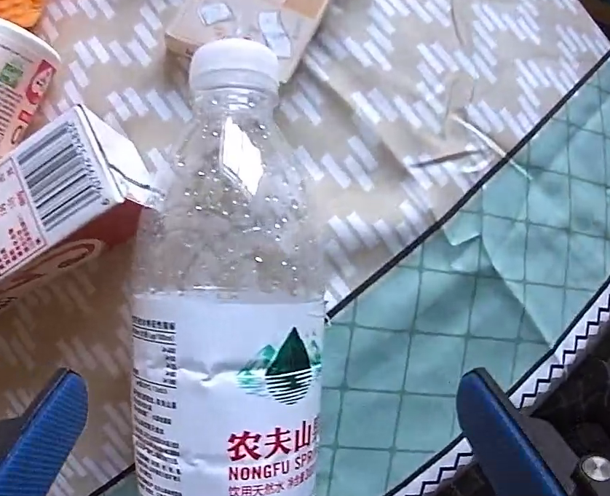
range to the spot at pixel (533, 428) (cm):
8
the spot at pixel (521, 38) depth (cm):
21
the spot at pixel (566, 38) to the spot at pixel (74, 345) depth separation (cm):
3
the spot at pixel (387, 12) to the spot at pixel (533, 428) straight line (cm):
20
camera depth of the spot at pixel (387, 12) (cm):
21
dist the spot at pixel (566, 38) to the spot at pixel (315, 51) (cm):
16
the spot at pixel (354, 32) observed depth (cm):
21
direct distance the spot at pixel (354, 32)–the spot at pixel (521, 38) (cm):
10
